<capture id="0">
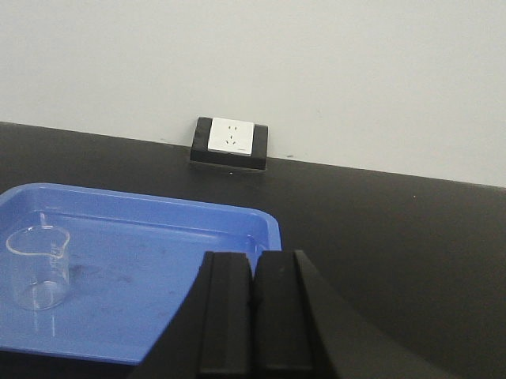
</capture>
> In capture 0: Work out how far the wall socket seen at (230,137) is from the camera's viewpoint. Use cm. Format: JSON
{"answer_cm": 77.3}
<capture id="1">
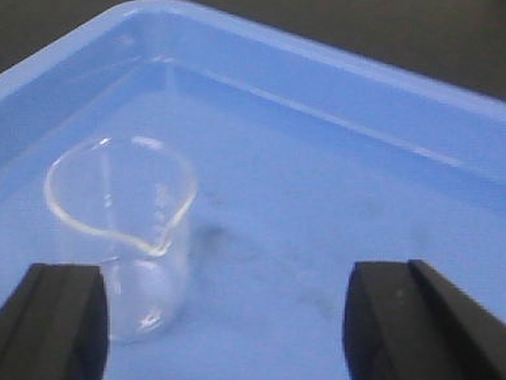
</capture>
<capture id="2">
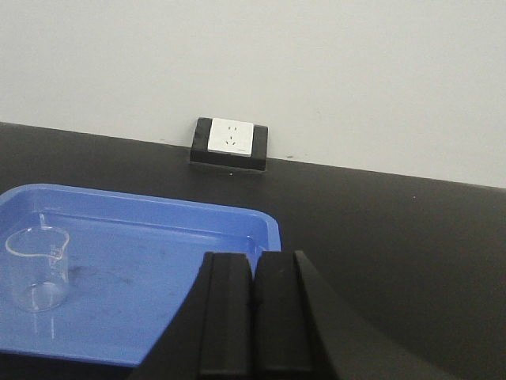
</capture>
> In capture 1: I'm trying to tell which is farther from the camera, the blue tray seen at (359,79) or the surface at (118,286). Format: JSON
{"answer": "blue tray seen at (359,79)"}
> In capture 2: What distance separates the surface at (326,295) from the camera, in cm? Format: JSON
{"answer_cm": 9.3}
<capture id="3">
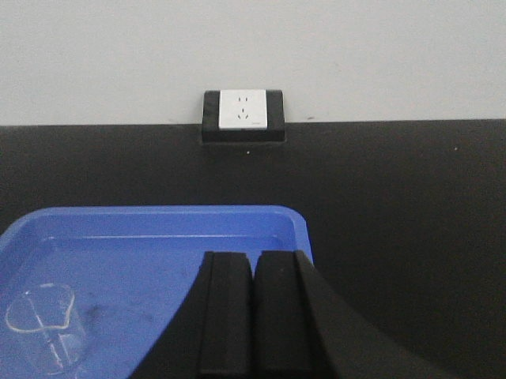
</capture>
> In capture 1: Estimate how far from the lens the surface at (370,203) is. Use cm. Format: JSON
{"answer_cm": 30.9}
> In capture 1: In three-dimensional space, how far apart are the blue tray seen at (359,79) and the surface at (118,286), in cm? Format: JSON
{"answer_cm": 16.5}
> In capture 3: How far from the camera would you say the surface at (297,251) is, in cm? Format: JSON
{"answer_cm": 11.2}
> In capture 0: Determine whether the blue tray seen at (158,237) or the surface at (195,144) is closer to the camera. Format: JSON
{"answer": "blue tray seen at (158,237)"}
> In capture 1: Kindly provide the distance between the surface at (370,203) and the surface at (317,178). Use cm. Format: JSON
{"answer_cm": 2.7}
